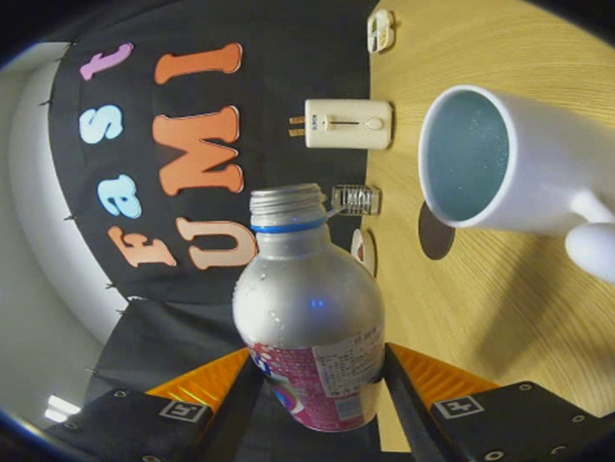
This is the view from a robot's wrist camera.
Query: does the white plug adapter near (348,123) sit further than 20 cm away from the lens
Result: yes
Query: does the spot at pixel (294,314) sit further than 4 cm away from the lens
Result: yes
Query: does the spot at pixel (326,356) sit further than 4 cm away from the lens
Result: yes
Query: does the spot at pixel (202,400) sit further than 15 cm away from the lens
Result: no
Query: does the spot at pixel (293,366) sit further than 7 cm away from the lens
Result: yes
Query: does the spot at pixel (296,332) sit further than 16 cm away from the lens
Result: no
